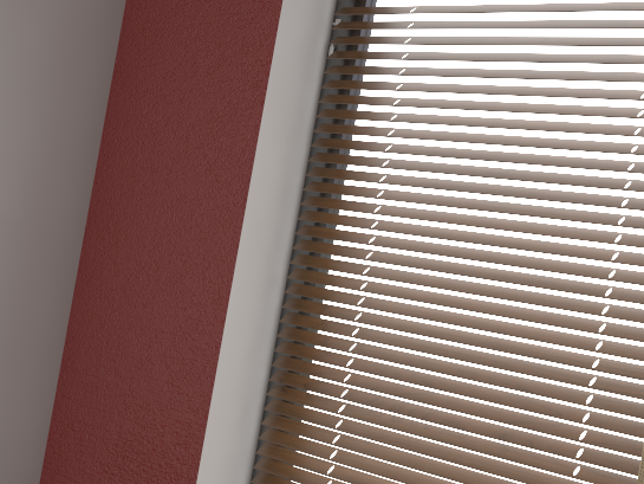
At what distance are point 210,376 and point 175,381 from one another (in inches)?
4.1

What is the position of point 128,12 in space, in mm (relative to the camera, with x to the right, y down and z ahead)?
(-492, -583, 2642)

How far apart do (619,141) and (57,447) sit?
1509 mm

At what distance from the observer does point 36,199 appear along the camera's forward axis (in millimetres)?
2484

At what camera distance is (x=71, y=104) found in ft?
8.34

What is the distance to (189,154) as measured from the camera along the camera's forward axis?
247 centimetres

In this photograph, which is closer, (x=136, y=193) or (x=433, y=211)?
(x=433, y=211)

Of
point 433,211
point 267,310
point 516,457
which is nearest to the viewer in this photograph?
point 516,457

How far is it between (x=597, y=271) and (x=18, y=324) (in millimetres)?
1334

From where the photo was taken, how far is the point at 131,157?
2.57 metres

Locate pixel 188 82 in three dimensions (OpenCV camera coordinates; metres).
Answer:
(-0.32, -0.38, 2.50)

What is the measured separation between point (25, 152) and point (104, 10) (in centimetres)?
43

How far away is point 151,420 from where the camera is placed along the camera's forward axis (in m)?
2.43

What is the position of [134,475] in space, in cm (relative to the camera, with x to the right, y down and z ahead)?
(-44, 55, 244)

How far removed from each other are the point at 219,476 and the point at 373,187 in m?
0.76

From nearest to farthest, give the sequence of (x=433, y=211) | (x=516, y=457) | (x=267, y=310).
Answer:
(x=516, y=457) < (x=433, y=211) < (x=267, y=310)

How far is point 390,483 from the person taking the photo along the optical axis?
229 cm

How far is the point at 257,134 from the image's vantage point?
237 cm

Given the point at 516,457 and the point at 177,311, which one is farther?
the point at 177,311

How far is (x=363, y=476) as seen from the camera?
2320 millimetres

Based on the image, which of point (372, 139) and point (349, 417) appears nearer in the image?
point (349, 417)

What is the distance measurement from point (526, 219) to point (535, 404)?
0.39 meters

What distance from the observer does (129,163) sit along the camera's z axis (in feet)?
8.44
